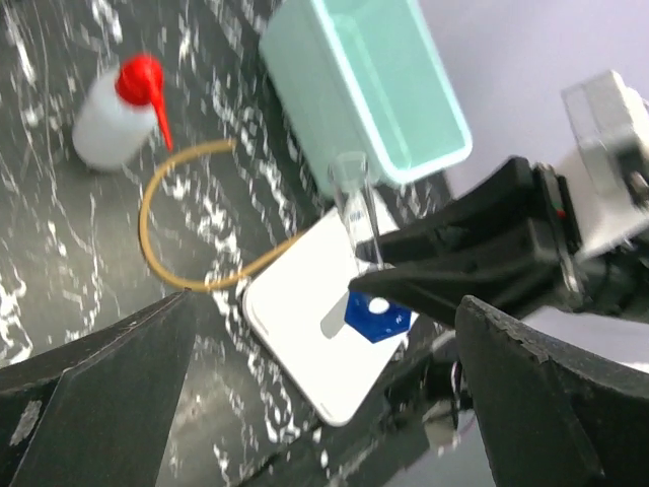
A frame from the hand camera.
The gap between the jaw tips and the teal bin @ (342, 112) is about seventeen inches.
